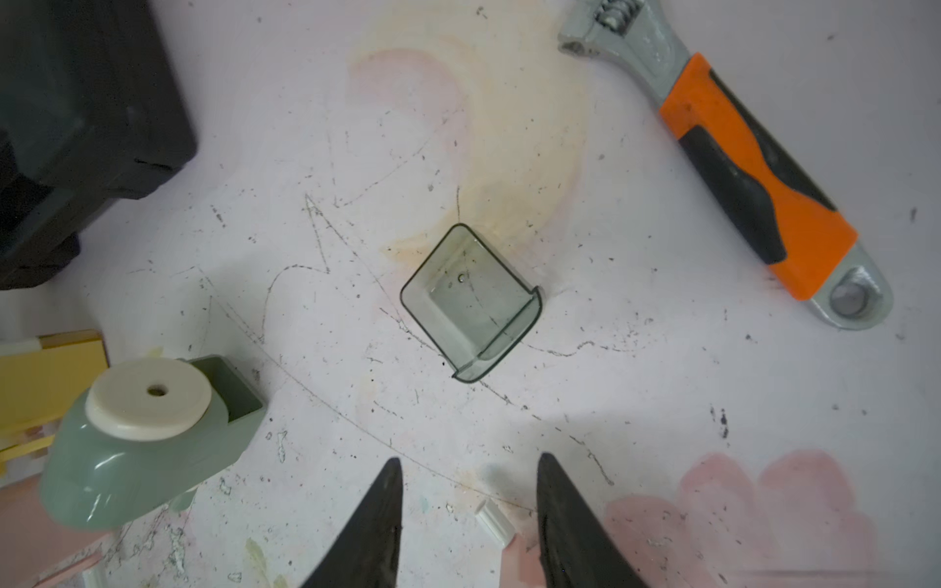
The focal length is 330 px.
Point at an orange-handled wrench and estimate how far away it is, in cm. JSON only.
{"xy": [738, 167], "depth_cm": 13.3}
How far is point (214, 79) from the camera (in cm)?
23.2
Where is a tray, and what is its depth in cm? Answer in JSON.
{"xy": [471, 300], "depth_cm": 18.3}
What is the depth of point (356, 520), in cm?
7.1
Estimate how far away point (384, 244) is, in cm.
19.8
